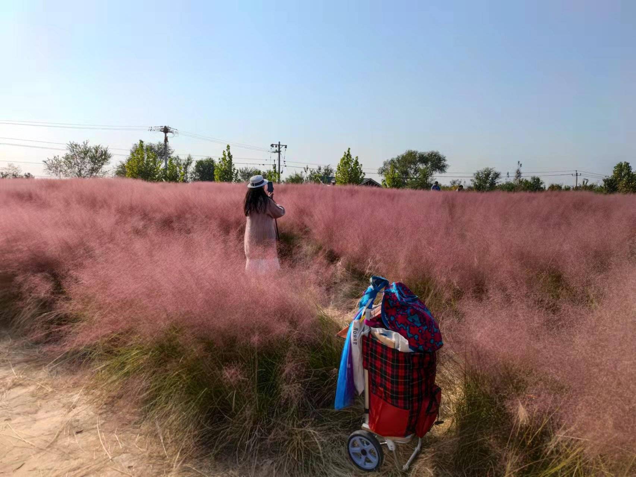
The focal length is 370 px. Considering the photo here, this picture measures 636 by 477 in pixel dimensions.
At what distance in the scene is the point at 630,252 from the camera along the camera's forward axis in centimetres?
392

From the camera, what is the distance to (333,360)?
2.75 metres

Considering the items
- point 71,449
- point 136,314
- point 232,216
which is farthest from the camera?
point 232,216

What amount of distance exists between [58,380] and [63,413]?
0.47 m

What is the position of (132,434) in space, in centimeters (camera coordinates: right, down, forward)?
(-122, 129, 244)

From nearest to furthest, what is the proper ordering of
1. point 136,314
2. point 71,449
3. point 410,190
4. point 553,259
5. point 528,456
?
1. point 528,456
2. point 71,449
3. point 136,314
4. point 553,259
5. point 410,190

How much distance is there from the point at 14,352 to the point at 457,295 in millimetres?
4262

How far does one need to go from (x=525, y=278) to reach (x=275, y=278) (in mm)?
2328

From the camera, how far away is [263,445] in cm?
229

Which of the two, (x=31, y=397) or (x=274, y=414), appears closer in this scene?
(x=274, y=414)

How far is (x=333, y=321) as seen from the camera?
3225 mm

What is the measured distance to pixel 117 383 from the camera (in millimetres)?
2725

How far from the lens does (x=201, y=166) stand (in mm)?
75375

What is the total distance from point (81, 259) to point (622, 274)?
5.02 meters

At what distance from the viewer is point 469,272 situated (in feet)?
12.2

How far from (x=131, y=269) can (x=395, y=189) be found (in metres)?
14.1

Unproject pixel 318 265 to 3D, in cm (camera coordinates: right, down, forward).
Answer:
(1, 34, 460)

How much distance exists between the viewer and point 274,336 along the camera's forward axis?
2521 millimetres

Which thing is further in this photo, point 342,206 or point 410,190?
point 410,190

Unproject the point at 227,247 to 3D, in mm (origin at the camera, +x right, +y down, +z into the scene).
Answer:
(-1102, 109, 4504)

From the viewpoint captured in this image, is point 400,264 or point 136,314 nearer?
point 136,314

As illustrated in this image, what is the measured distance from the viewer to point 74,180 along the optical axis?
41.0 ft

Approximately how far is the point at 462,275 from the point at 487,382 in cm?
175
